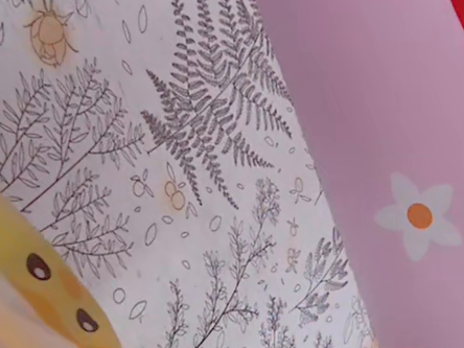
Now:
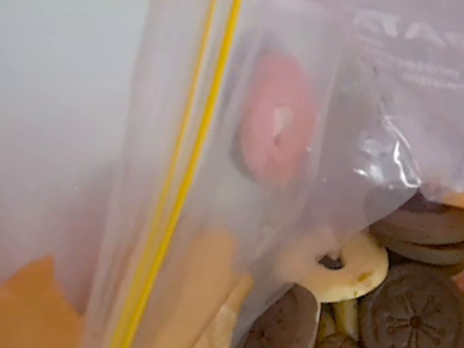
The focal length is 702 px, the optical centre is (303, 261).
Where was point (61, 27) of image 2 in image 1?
out of view
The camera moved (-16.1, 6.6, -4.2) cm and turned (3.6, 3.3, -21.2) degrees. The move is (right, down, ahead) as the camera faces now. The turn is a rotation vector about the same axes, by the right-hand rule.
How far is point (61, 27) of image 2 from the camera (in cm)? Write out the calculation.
Same point in image 1: out of view, so can't triangulate
Estimated depth: about 12.5 cm
